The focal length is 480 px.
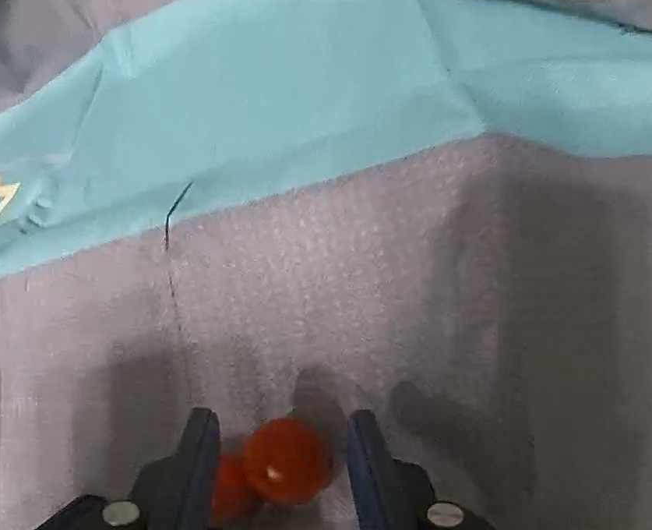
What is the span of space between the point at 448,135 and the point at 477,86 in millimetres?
53

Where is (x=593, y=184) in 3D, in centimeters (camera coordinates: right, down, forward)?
(9.8, -3.1, 15.4)

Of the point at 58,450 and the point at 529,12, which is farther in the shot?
the point at 529,12

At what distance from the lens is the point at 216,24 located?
12.27 inches

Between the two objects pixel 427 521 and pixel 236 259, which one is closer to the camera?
pixel 427 521

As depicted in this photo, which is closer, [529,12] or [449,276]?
[449,276]

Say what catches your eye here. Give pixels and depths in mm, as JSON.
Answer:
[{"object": "cloth", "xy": [364, 107], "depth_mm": 230}]

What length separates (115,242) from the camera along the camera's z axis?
0.637 feet

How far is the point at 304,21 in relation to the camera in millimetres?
288

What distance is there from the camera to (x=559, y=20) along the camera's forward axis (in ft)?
0.739

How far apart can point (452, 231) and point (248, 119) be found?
5.84 inches

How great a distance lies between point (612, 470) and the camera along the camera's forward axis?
0.109m

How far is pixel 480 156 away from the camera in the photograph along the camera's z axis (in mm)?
153

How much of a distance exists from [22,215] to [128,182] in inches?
3.81

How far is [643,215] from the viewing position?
147mm

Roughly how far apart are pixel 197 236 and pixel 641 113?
20.0cm

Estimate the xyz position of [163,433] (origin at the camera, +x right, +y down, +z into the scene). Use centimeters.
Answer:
(-6.3, 6.6, 17.3)

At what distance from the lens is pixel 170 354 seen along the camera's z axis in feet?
0.597
